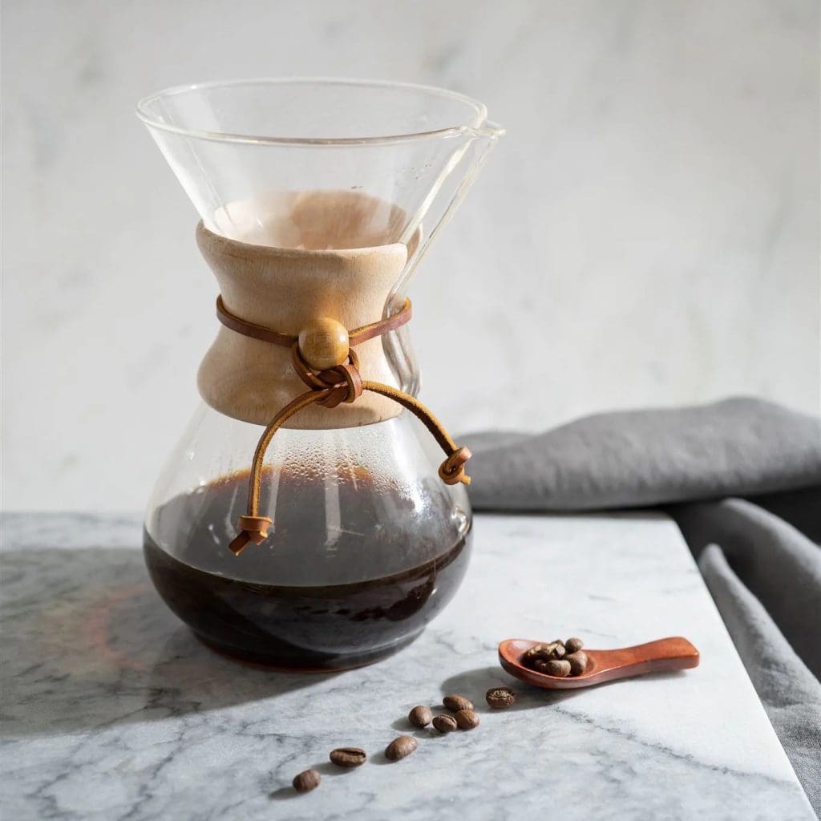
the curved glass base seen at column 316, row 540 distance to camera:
0.648 m
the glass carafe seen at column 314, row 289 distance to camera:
0.628 m
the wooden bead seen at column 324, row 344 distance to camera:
0.620 m
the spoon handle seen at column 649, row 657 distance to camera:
0.689 m
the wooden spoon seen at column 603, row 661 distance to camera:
0.687 m
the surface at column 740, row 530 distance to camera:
0.857 m
